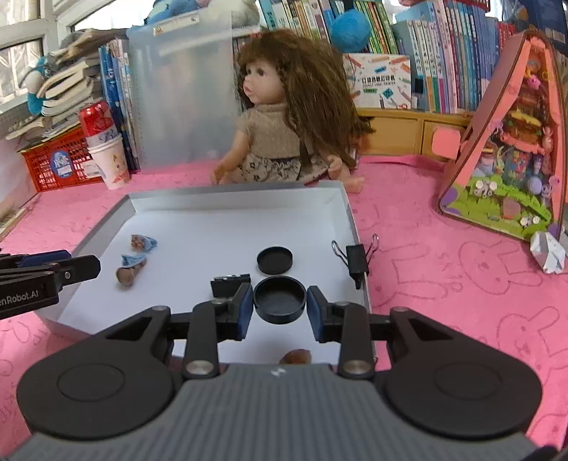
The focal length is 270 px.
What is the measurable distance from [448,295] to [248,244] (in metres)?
0.207

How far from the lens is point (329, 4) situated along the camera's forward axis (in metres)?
0.355

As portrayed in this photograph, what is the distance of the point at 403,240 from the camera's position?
0.889ft

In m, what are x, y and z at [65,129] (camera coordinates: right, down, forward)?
(-0.488, -0.224, 0.421)

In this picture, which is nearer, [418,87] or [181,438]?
[181,438]

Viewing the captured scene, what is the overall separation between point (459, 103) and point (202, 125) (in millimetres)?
494

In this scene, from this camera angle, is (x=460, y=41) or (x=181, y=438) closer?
(x=181, y=438)

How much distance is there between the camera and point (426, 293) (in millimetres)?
211

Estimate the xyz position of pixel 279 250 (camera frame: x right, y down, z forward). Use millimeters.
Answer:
(-5, 19, 260)

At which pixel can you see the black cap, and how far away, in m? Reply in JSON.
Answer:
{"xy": [280, 298], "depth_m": 0.156}

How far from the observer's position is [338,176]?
0.349 m

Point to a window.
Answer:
(16, 65)

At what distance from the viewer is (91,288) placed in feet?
0.778

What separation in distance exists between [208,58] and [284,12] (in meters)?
0.167

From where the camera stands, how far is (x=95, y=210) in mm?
393

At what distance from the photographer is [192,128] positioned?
45.8 centimetres

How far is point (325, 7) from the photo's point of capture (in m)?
0.360

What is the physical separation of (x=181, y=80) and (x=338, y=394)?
526mm

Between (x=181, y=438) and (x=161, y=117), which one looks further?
(x=161, y=117)
